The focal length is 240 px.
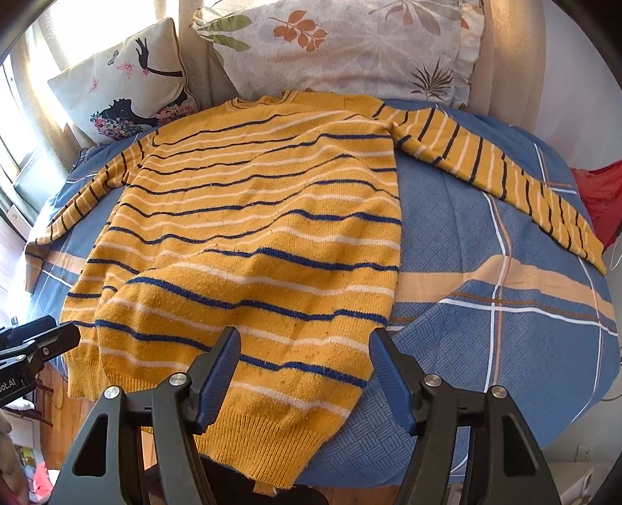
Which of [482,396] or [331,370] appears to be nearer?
[482,396]

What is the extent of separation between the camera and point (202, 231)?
0.222 meters

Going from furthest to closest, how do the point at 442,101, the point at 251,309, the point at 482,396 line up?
1. the point at 442,101
2. the point at 251,309
3. the point at 482,396

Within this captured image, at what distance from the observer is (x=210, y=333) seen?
163mm

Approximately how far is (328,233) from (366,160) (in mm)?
111

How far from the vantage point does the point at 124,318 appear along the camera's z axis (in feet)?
0.472

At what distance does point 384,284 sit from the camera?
170 millimetres

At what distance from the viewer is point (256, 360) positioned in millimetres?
154

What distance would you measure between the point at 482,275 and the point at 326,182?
0.532 ft

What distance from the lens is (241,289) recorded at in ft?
0.553

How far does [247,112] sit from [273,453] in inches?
15.64

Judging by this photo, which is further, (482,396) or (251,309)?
(251,309)

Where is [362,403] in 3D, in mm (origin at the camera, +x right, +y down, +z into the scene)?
(36, 102, 142)

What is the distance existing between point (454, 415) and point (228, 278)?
15.6cm

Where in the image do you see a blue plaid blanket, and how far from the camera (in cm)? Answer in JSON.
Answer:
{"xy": [498, 318], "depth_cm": 15.3}

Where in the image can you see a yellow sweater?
(253, 240)

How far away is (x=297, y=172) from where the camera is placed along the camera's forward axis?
0.830 ft

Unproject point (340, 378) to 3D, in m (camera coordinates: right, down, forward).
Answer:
(0.019, 0.079, 0.138)

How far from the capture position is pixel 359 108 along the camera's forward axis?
1.026 feet
